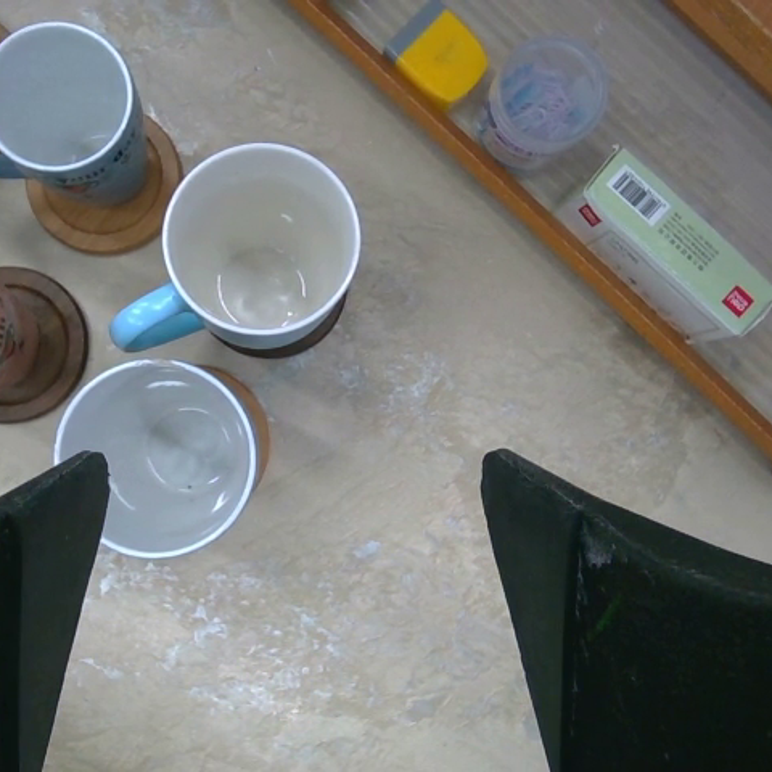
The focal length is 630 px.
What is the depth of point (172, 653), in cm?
35.9
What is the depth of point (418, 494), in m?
0.37
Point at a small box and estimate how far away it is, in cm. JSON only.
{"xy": [636, 224], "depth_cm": 32.7}
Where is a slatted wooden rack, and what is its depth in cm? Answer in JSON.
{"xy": [439, 127], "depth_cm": 35.5}
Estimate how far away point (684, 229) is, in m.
0.33
